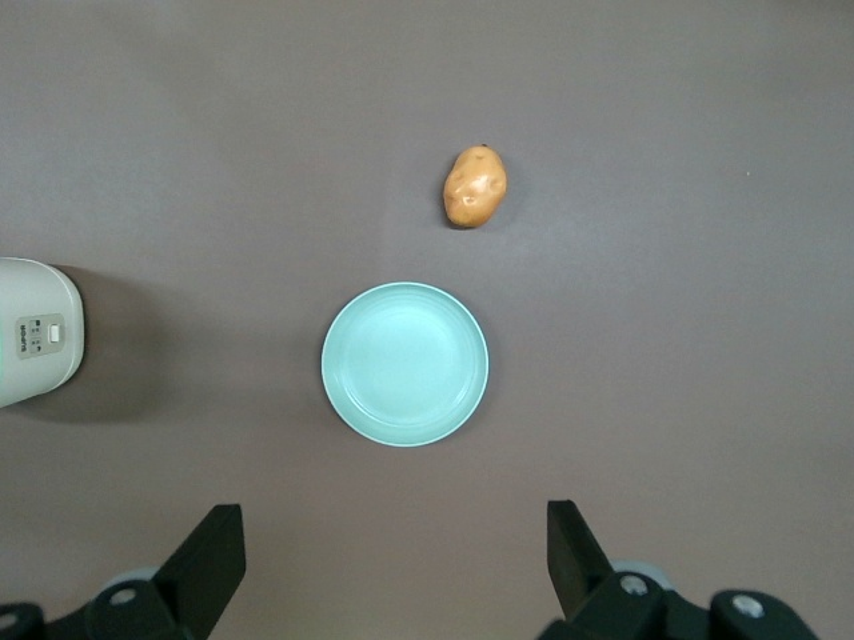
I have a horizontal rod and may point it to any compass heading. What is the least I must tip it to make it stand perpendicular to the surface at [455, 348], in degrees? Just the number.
84

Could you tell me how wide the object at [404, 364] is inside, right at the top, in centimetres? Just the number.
18.3

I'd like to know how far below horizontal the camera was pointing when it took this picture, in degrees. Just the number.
85

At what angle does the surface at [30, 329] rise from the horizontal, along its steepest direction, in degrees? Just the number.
87

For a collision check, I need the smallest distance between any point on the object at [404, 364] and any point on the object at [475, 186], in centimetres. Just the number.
7.7

